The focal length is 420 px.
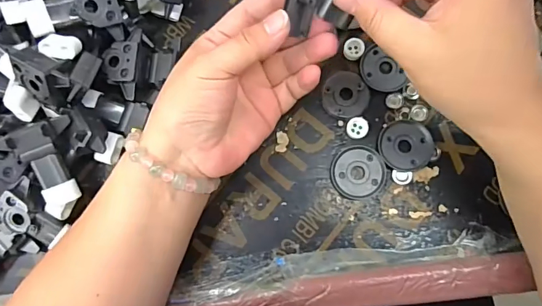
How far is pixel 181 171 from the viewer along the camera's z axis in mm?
272

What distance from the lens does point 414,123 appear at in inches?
13.75

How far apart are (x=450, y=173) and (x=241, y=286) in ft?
0.64

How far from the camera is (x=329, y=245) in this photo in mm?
346

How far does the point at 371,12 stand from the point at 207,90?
105 millimetres

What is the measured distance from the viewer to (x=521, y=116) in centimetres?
22.0

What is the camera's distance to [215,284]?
13.72 inches

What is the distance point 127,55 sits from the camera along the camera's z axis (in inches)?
13.53

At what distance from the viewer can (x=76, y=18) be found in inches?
12.89

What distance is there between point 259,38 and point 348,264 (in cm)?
19.3

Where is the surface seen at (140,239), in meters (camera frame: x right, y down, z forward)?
(-0.087, 0.057, 0.280)

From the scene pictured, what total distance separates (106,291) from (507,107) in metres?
0.26

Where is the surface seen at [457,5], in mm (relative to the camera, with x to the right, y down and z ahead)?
(91, -72, 206)

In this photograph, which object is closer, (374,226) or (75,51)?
(75,51)

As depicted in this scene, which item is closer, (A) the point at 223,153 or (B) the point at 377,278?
(A) the point at 223,153

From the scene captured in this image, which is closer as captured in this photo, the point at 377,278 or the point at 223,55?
the point at 223,55

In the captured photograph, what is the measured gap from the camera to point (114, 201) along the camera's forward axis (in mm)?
278

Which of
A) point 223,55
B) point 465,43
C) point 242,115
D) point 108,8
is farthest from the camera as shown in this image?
point 108,8

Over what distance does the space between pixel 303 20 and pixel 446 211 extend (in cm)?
19.3

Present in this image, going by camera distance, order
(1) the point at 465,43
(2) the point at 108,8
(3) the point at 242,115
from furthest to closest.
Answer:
(2) the point at 108,8, (3) the point at 242,115, (1) the point at 465,43

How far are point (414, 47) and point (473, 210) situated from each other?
0.584ft

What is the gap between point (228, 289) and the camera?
0.34 metres

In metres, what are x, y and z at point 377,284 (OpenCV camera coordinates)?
(0.084, 0.103, 0.333)
